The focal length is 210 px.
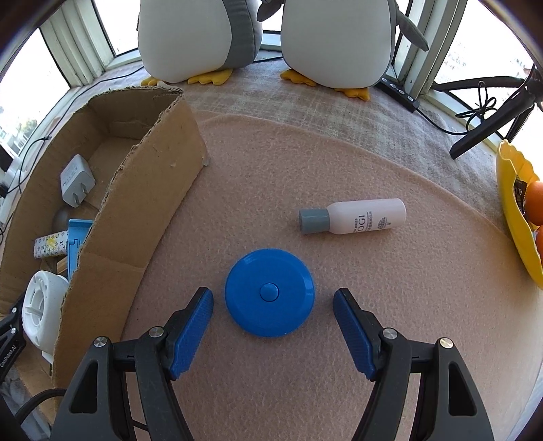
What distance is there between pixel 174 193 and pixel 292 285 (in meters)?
0.09

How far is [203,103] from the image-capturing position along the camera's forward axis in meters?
0.18

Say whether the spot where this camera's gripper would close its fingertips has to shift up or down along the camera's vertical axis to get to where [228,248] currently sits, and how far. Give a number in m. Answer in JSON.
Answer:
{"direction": "up", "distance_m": 0.028}

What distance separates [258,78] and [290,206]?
0.18 m

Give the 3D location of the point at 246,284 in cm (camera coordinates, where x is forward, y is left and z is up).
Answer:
(11.2, 1.4, -2.7)

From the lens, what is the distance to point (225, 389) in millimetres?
102

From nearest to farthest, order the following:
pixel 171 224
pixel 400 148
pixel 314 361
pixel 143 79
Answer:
1. pixel 314 361
2. pixel 171 224
3. pixel 400 148
4. pixel 143 79

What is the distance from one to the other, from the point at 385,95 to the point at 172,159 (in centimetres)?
26.0

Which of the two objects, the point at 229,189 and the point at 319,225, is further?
the point at 229,189

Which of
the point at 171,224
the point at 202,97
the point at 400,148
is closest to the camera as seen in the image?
the point at 171,224

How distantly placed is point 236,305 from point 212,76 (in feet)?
0.83

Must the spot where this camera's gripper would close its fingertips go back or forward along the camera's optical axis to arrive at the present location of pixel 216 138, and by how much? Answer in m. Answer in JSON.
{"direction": "forward", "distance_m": 0.033}

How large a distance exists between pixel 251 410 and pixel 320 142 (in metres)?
0.20

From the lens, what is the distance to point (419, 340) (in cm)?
10.8

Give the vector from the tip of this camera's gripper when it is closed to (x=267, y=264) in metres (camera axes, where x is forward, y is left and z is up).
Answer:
(-0.014, 0.004, 0.021)

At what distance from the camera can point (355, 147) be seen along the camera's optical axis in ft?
0.51

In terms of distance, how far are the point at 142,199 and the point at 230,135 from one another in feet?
0.33

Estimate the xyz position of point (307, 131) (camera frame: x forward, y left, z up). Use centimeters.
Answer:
(16.2, -3.0, 8.9)

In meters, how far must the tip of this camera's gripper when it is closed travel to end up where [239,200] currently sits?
0.07

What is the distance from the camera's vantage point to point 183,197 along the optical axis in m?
0.14

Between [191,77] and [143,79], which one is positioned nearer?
[191,77]

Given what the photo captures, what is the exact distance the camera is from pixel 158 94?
0.10 metres

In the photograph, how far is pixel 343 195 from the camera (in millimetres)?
143

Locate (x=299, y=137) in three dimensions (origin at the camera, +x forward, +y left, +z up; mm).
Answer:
(160, -23, 81)

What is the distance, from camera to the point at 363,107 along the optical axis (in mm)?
181

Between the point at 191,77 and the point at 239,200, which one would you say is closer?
the point at 239,200

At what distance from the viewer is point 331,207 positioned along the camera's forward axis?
12.3 centimetres
